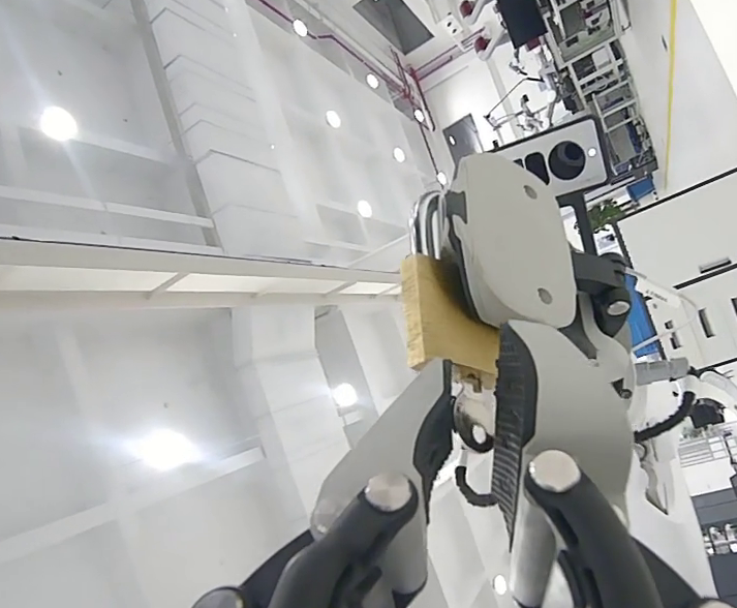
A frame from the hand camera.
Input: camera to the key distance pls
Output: Somewhere near 15 cm.
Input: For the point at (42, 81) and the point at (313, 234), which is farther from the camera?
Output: Probably the point at (313, 234).
